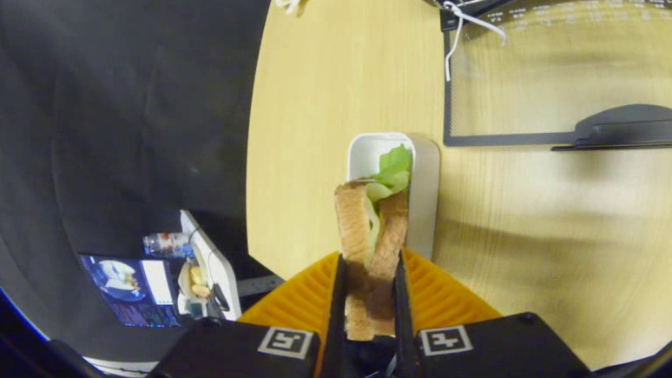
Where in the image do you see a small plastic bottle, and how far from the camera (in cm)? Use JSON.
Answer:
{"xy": [165, 246], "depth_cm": 93.3}

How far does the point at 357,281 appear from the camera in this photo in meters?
0.134

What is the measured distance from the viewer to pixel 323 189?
361 mm

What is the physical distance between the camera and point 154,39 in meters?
0.659

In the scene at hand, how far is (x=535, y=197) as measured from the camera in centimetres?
18.1

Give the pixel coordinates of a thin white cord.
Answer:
[461, 20]

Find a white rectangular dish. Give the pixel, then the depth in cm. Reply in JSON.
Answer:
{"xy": [425, 175], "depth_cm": 22.4}

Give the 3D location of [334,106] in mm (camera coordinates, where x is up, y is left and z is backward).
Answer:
(118, 3, -338)

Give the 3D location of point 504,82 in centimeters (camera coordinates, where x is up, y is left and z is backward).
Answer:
(9.7, -13.9, -18.5)

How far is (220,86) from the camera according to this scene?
0.889 m

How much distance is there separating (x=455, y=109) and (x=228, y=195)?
103.8 cm

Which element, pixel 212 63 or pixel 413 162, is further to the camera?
pixel 212 63

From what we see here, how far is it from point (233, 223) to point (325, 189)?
0.919 m

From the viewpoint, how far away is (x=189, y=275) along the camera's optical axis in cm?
89.1

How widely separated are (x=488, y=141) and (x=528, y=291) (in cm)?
15.6

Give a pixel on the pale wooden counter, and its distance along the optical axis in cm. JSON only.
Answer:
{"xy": [589, 244], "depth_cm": 14.4}

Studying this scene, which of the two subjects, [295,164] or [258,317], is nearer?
[258,317]

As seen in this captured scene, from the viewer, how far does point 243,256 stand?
3.929 feet

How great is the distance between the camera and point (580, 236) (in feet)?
0.495

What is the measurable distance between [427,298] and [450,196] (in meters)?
0.159

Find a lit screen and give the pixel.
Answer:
(128,288)
